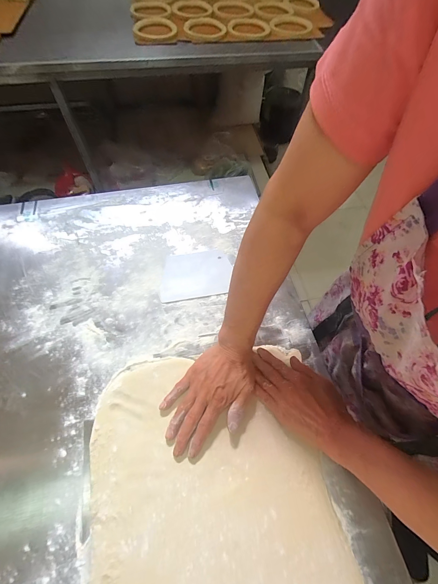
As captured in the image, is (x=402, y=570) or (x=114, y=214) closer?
(x=402, y=570)

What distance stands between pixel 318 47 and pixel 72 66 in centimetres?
95.0

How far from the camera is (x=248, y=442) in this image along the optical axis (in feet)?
1.228

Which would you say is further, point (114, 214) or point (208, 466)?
point (114, 214)

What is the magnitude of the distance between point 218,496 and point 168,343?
23.1 centimetres

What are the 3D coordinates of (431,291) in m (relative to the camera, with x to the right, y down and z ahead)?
(0.144, 0.000, 0.181)

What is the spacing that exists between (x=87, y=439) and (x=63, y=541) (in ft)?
0.377

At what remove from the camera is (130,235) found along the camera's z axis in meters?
0.573

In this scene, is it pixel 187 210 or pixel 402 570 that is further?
pixel 187 210

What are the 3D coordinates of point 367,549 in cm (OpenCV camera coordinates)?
(18.5, 32.1, 32.2)

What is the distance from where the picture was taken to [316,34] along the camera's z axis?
1.098 metres

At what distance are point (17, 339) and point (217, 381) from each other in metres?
0.355

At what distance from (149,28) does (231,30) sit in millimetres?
324

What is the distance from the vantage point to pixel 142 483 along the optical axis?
352 millimetres

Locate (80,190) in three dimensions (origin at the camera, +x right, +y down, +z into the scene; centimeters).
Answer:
(-78.2, -56.8, 154.6)

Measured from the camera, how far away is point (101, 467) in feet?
1.186

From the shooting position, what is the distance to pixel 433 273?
0.578 ft

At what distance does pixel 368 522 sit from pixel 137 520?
0.979ft

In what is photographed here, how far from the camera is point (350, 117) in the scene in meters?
0.194

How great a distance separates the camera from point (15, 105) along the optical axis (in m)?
1.542

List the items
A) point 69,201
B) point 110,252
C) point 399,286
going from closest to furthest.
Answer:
point 399,286 → point 110,252 → point 69,201

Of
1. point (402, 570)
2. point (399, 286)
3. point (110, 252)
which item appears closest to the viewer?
point (399, 286)

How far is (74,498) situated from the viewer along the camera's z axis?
1.149 ft
